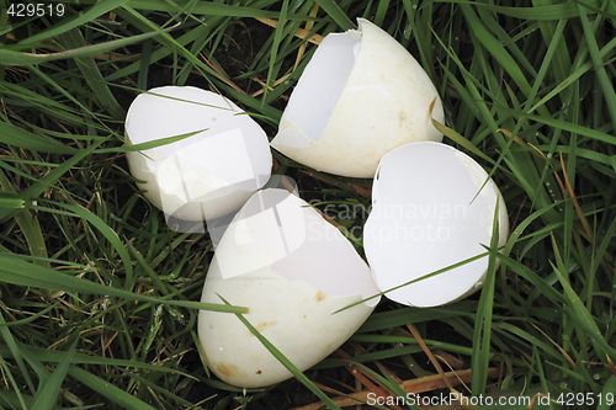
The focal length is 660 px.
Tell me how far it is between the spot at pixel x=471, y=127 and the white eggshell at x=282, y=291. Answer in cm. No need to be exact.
9 cm.

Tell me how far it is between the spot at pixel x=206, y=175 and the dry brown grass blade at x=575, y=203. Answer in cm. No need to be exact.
12 cm.

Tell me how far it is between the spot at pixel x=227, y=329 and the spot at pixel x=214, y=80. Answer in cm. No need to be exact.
9 cm.

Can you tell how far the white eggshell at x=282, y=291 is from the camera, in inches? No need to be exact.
8 in.

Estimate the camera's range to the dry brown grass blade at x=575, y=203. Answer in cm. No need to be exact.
21 cm.

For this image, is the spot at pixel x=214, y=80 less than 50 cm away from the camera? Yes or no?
Yes.

